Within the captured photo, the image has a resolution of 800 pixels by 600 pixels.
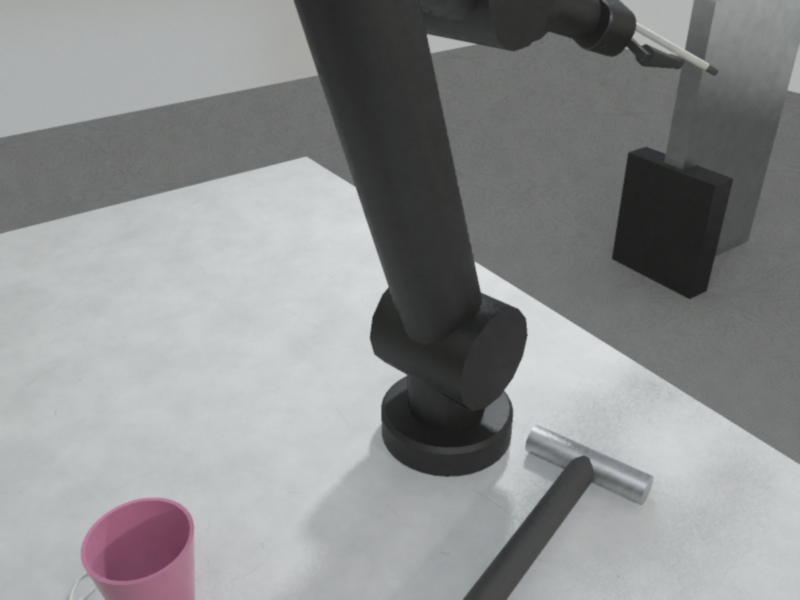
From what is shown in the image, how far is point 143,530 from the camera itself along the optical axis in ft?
1.851

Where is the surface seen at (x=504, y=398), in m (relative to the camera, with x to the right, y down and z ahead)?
(0.098, 0.093, 0.714)

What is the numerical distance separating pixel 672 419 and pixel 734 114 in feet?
7.122

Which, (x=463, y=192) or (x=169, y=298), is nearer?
(x=169, y=298)

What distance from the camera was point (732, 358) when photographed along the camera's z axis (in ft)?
7.811

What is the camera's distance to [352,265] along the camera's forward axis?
1004 millimetres

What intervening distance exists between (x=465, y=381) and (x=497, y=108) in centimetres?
408.9

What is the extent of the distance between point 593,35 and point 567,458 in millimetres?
381

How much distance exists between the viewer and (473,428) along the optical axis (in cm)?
67.9

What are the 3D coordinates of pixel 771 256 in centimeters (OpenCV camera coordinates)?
(143.7, -16.8, 293.0)

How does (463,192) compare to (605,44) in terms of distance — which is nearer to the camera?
(605,44)

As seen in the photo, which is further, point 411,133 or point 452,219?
point 452,219

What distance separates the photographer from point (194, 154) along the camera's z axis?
3925mm

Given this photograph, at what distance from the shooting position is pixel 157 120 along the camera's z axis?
438.8 cm

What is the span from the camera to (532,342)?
2.788 feet

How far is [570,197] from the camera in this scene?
3413 millimetres

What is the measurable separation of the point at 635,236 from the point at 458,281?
2366 millimetres
